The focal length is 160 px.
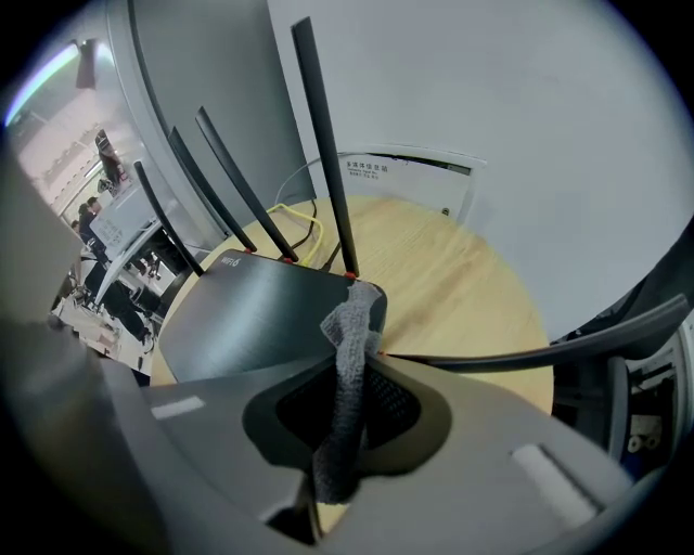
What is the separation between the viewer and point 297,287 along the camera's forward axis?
0.503 ft

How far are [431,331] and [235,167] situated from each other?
25.5 cm

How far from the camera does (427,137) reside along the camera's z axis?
0.717 feet

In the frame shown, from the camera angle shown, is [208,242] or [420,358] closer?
[420,358]

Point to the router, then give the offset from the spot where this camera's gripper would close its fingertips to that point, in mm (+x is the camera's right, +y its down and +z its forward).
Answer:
(256, 321), offset (-77, -10, 30)

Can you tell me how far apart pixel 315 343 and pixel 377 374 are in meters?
0.059

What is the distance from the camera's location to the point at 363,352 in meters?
0.093

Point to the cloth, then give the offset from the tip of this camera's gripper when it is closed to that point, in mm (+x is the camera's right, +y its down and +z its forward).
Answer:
(349, 363), offset (8, -3, -20)

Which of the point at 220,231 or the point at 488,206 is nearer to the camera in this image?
the point at 488,206

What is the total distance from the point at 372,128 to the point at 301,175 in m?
0.416

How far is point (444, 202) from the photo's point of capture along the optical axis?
263 millimetres

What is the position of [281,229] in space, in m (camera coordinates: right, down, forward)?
(-0.132, -0.091, 0.304)

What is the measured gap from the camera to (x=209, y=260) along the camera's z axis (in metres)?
0.284

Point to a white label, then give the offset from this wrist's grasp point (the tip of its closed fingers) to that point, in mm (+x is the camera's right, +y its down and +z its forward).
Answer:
(407, 164), offset (117, -260, 154)

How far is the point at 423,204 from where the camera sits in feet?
0.953

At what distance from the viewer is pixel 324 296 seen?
0.470 feet

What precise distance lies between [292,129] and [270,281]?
60.8 centimetres

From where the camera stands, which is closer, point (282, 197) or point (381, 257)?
point (381, 257)

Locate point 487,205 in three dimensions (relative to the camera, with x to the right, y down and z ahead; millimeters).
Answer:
(256, -128, 233)

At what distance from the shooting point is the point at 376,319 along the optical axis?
0.130 meters
